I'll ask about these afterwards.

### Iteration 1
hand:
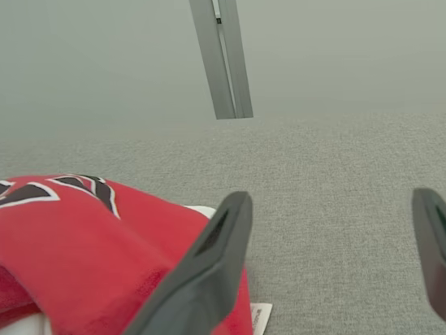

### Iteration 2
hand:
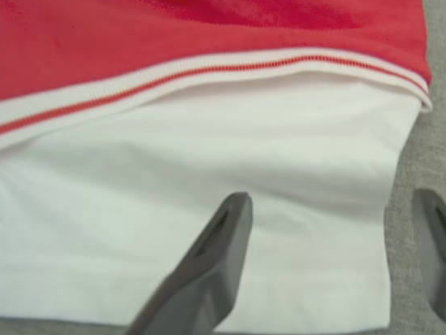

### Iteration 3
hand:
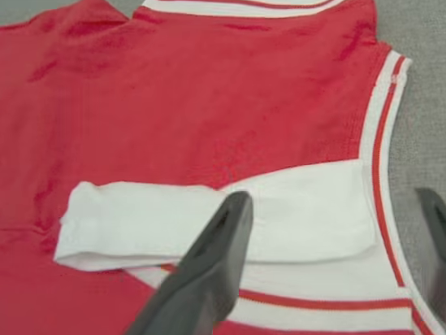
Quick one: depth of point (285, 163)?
20.3 centimetres.

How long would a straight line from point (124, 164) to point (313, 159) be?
10.4 centimetres.

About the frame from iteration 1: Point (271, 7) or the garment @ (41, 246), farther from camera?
Point (271, 7).

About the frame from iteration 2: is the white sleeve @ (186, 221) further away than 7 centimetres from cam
Yep.

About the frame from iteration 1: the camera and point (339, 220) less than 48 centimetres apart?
Yep.

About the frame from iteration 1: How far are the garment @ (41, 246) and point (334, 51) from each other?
65.2 centimetres.

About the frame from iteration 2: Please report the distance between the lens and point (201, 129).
13.1 centimetres.

